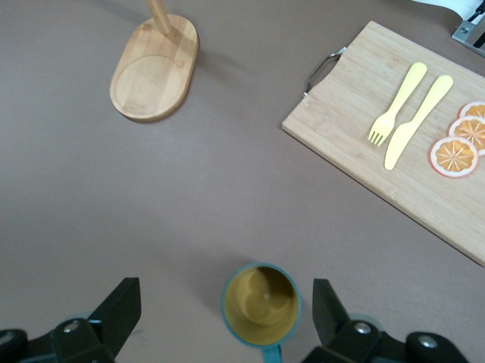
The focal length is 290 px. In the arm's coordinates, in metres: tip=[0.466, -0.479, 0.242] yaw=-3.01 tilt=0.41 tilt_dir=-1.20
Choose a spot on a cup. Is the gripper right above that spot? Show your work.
Cup: pixel (261, 304)
Spot straight below the gripper: (256, 284)
Offset right in the image ≈ 0.006 m
Offset up in the image ≈ -0.023 m
Image right, in the arm's axes = (cos(yaw), sin(yaw)) = (cos(-3.01), sin(-3.01)) = (-0.991, -0.131)
Image up, in the arm's axes = (-sin(yaw), cos(yaw)) = (0.131, -0.991)
Move = offset right * image right + offset up * image up = 0.006 * (-0.991, -0.131) + (-0.023) * (0.131, -0.991) = (-0.009, 0.022) m
Target = tip + move = (0.466, -0.479) + (-0.009, 0.022) = (0.457, -0.457) m
Length of the move = sqrt((-0.009)^2 + 0.022^2) = 0.024 m
Lined up (within 0.02 m)? 0.024 >= 0.02, so no
